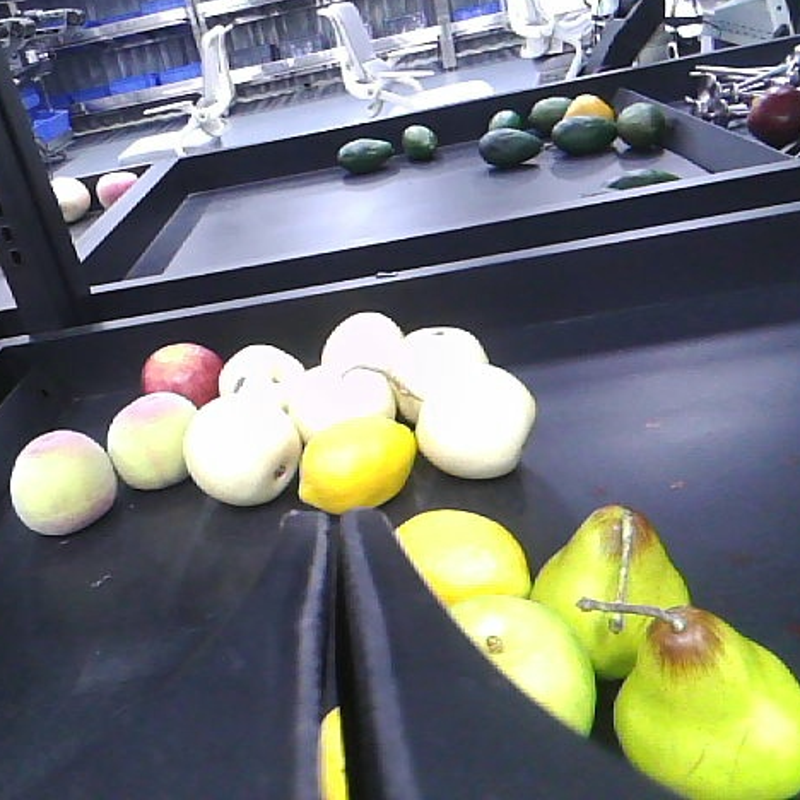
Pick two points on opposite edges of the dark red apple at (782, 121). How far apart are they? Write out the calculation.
Actual size: about 7.1 cm
Opposite edges: (768, 93), (792, 140)
Apparent size = sqrt((792 - 768)^2 + (140 - 93)^2) = 53 px
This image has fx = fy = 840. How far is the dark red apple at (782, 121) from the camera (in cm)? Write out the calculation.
Depth = focal length * actual size / apparent size = 840 * 7.1 / 53 = 112.5 cm
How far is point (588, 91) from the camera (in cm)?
147.8
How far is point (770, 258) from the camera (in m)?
0.764
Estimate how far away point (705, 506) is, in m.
0.526
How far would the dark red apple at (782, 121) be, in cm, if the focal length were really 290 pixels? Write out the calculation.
Depth = focal length * actual size / apparent size = 290 * 7.1 / 53 = 38.8 cm
